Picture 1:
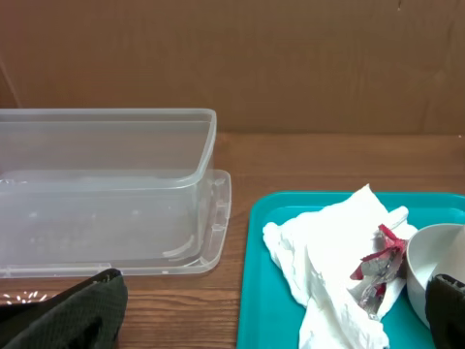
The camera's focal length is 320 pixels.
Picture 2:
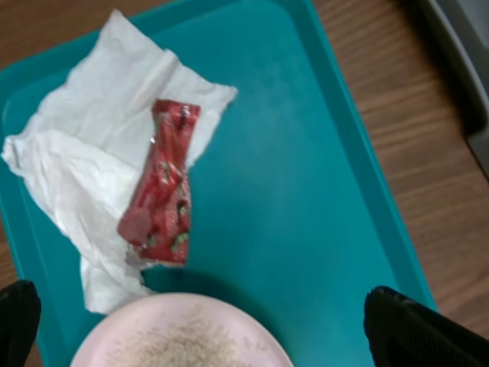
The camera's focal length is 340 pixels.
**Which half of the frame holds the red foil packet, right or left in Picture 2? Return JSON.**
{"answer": "left"}

